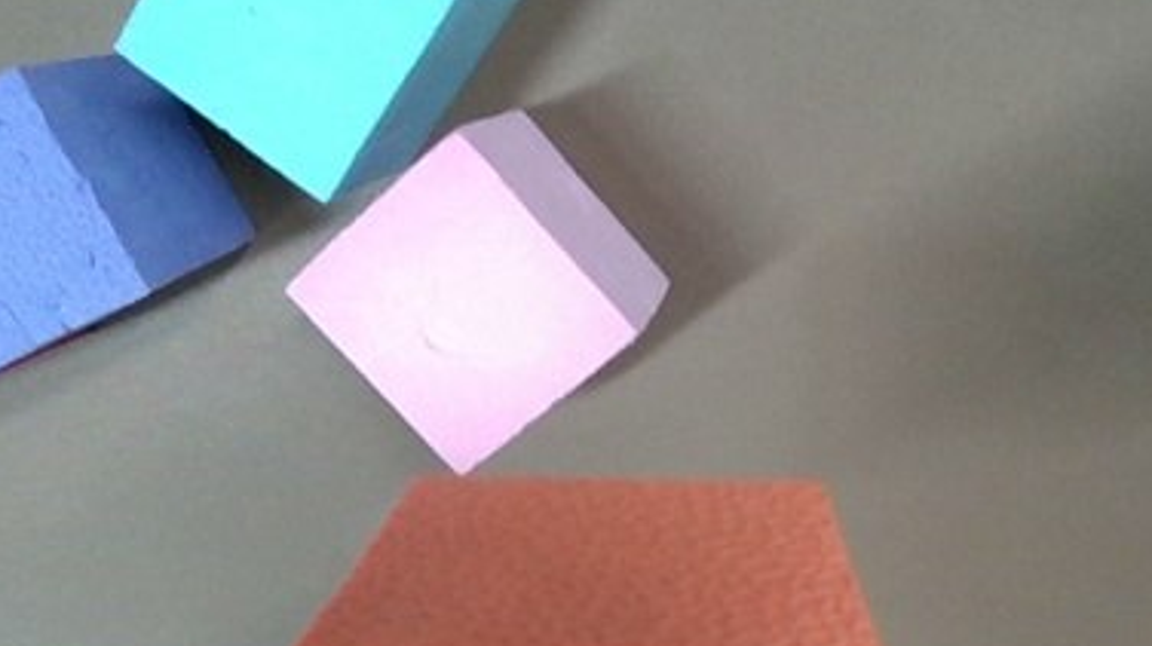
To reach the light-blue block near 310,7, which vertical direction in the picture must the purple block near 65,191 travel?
up
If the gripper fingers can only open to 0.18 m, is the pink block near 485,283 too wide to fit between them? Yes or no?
no
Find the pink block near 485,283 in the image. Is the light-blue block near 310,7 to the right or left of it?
left
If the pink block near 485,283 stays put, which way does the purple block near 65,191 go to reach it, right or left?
right
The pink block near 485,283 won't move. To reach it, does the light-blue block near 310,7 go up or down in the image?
down
